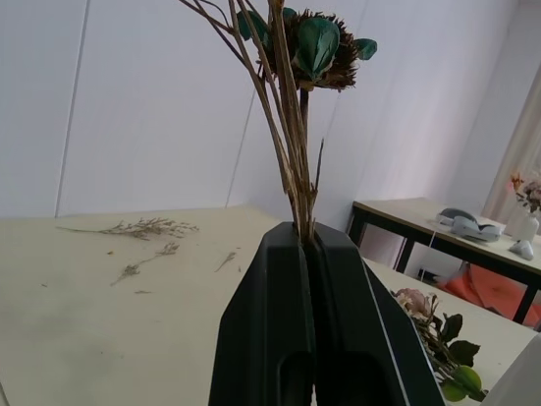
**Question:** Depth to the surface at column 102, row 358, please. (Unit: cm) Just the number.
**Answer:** 30.6

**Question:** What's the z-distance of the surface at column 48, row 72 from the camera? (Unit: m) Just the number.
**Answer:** 0.510

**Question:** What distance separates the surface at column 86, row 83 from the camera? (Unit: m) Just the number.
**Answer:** 0.555

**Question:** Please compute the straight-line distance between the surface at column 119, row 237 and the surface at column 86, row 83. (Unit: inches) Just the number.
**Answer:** 8.9

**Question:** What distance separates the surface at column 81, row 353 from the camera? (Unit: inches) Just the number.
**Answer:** 12.0

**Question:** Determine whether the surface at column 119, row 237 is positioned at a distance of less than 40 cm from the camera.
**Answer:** No

